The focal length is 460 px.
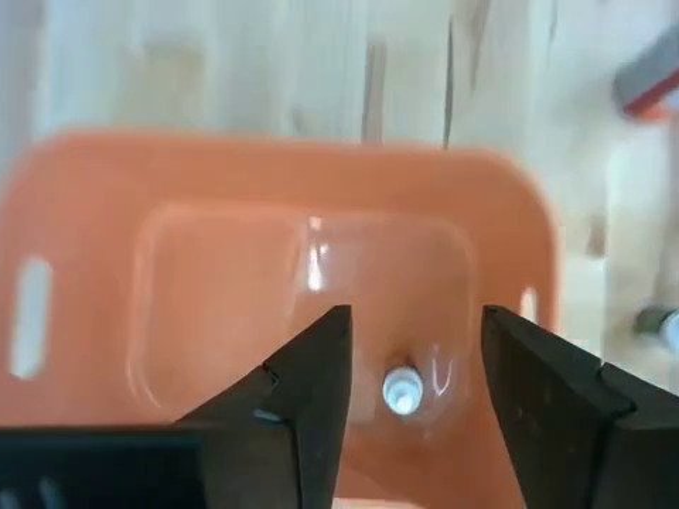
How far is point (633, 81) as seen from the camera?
0.21m

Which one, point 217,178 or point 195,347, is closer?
point 217,178

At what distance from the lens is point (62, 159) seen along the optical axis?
182 mm

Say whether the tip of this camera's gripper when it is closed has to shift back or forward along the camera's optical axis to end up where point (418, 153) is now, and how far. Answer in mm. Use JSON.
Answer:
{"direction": "forward", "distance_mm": 55}

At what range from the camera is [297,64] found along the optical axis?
0.822 feet

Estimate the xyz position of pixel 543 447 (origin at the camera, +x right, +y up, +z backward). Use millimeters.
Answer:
(36, -34, -78)

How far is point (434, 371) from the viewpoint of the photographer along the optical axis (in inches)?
9.09

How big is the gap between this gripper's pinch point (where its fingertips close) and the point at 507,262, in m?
0.10

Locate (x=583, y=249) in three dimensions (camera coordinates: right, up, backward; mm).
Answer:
(128, 3, -230)

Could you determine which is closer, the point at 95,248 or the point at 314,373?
the point at 314,373

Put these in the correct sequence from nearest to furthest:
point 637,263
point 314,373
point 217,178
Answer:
point 314,373 → point 217,178 → point 637,263

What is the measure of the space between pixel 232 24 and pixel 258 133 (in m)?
0.06

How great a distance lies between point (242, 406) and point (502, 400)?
0.194ft

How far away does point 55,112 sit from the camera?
10.36 inches

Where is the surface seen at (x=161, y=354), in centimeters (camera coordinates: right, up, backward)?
(-9.1, -5.1, -24.7)

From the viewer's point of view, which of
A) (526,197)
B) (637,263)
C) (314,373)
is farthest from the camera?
(637,263)

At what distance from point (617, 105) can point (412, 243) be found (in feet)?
0.43

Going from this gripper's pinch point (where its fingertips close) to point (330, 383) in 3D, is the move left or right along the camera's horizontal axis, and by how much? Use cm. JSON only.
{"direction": "left", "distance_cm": 2.2}

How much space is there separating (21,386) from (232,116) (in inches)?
6.11

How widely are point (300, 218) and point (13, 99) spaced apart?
0.17m

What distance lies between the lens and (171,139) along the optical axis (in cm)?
17.2

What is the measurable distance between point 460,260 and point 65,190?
0.18m

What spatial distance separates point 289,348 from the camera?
8.3cm

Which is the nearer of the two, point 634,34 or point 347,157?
point 347,157

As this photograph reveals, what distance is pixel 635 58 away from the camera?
0.760 feet

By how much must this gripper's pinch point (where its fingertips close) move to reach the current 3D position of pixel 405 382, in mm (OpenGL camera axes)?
(8, -38, -93)

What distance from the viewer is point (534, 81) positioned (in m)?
0.24
